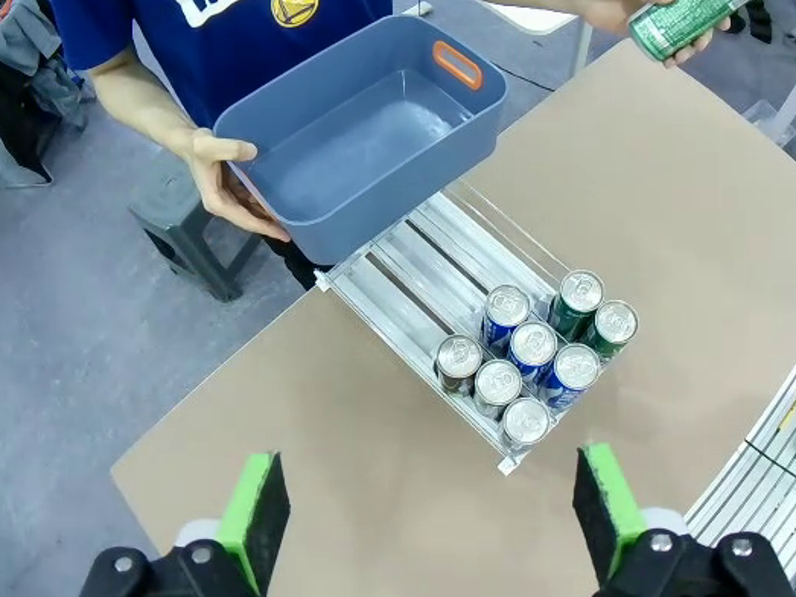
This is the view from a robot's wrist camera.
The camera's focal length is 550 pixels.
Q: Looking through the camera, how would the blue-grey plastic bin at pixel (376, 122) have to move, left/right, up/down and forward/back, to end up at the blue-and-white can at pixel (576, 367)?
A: right: 0.224 m, down: 0.286 m, back: 0.062 m
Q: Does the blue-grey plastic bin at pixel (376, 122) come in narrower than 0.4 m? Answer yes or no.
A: yes
